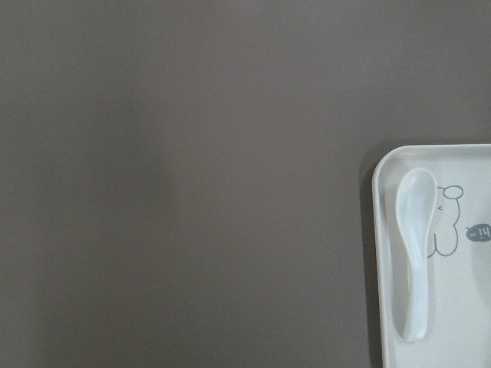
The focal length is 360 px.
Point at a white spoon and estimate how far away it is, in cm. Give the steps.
Location: (416, 191)
Edges: (406, 339), (418, 169)
Apparent span = √((418 − 406)² + (339 − 169)²) = 170 px
Real span ≈ 14.4 cm
Depth = focal length × real span / apparent span = 360 × 14.4 / 170 = 30.5 cm
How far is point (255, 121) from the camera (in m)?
0.312
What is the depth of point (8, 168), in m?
0.291
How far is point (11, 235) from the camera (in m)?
0.287
